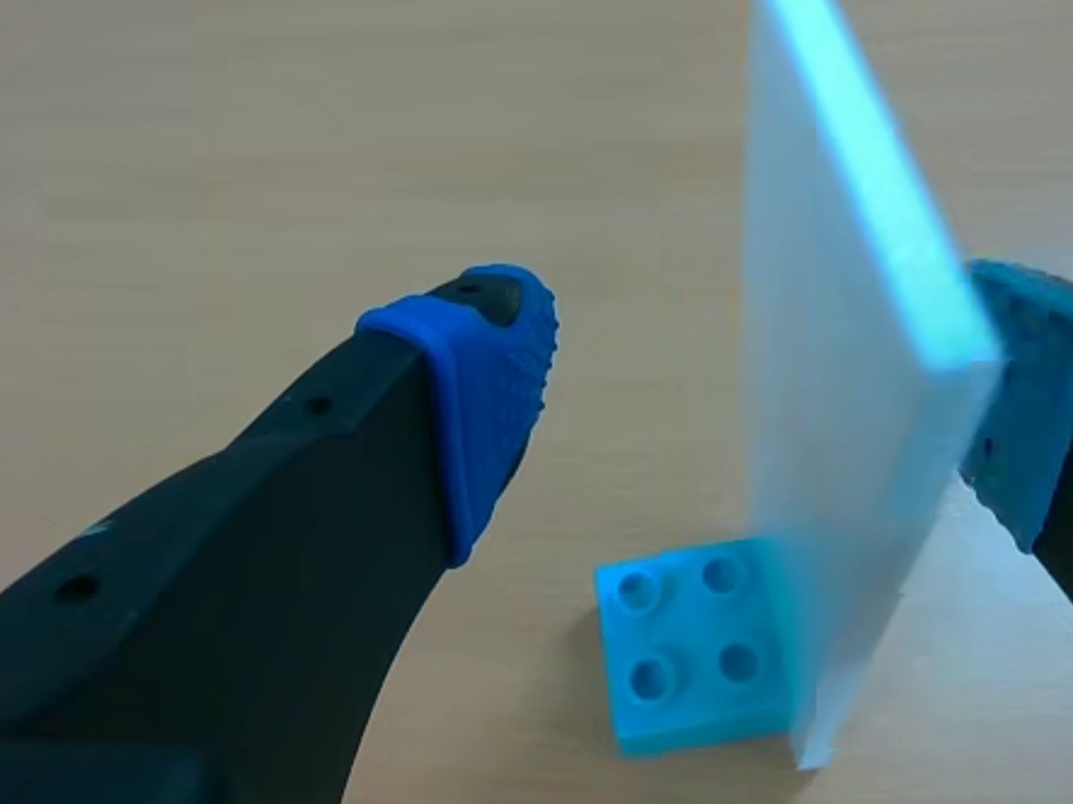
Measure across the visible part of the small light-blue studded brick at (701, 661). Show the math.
Physical size ≈ 3.4 cm
Edge pixels: (685, 549), (714, 745)
Size in the image = √((714 - 685)² + (745 - 549)²) = 198 px
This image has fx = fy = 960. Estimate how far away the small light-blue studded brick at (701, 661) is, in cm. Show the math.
Distance from the camera = focal length × physical size / size in the image = 960 × 3.4 / 198 = 16.5 cm
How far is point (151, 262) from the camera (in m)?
0.255
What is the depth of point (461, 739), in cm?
18.1
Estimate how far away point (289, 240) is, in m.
0.258
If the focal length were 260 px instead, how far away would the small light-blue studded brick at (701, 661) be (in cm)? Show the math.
Distance from the camera = focal length × physical size / size in the image = 260 × 3.4 / 198 = 4.5 cm
